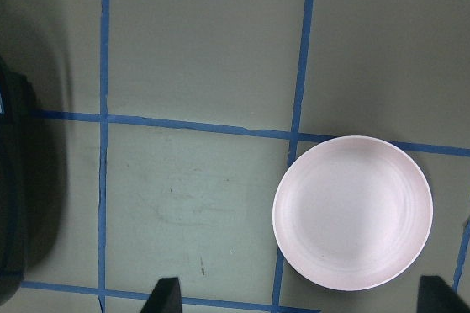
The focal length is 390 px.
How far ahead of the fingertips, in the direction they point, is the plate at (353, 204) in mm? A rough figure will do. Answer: 344
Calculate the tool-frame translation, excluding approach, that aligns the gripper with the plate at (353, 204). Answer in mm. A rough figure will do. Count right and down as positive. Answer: 88, 50
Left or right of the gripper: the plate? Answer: right
